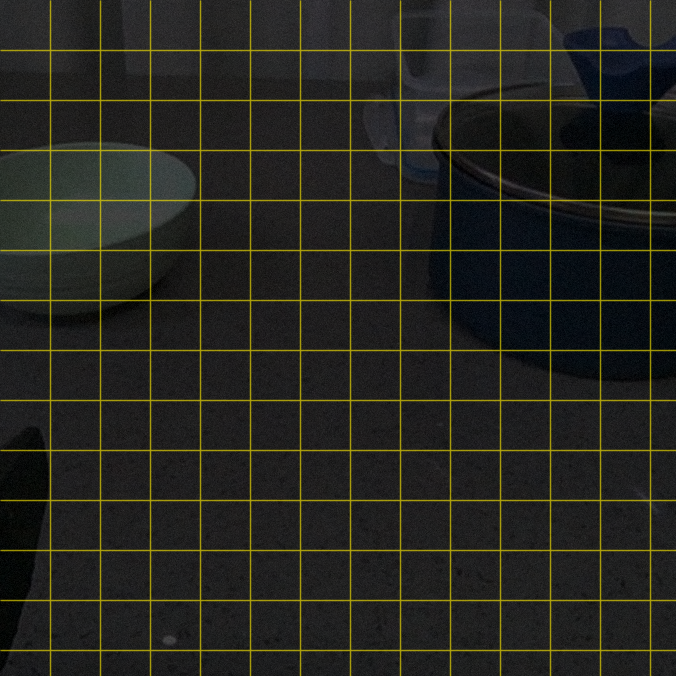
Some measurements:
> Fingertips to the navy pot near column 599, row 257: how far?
My estimate: 25.6 centimetres.
